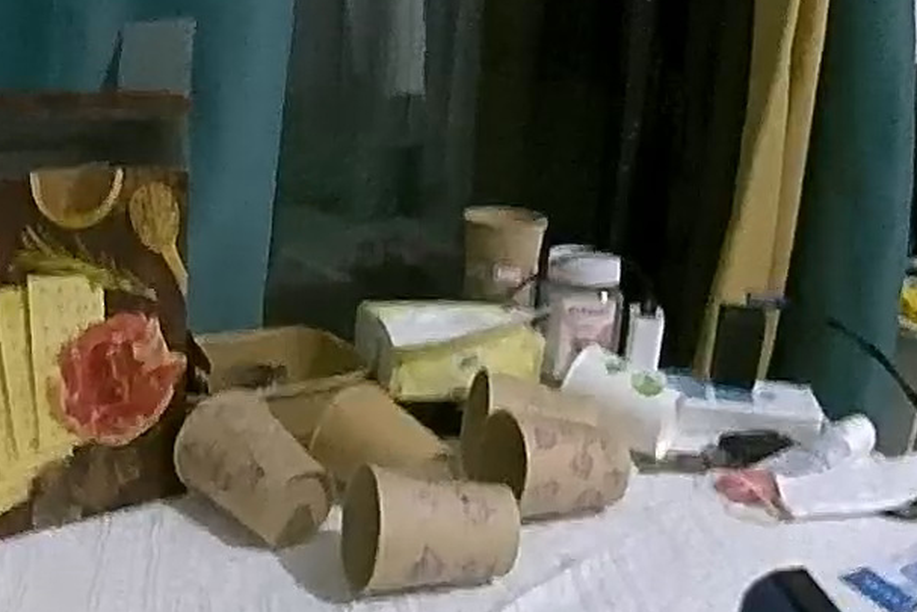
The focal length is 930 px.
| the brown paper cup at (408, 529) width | 0.057 metres |
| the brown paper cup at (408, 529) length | 0.098 metres |
